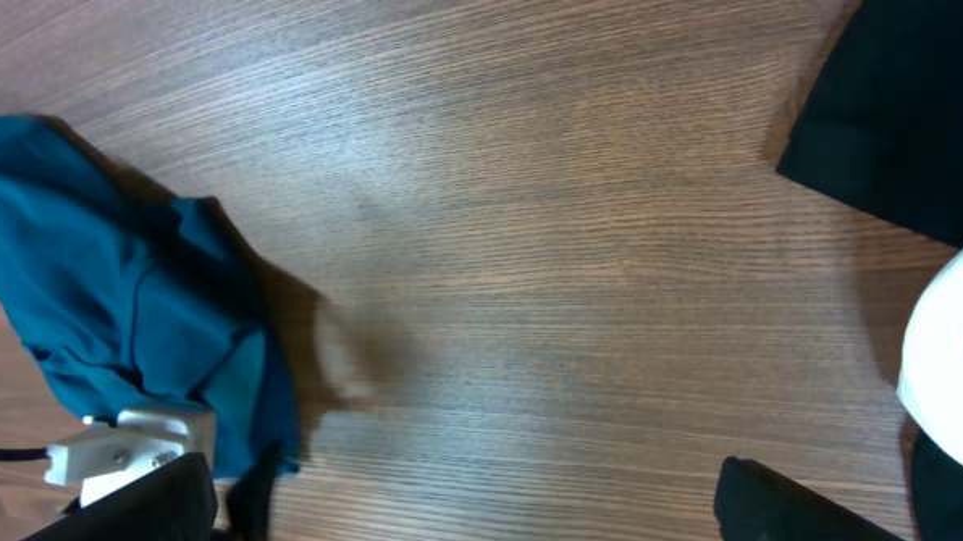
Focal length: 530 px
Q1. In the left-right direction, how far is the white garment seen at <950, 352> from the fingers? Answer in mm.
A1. right: 191 mm

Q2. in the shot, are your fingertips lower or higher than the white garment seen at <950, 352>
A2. lower

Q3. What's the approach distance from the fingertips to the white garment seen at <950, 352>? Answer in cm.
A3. about 10.9 cm

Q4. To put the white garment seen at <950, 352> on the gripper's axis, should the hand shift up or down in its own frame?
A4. down

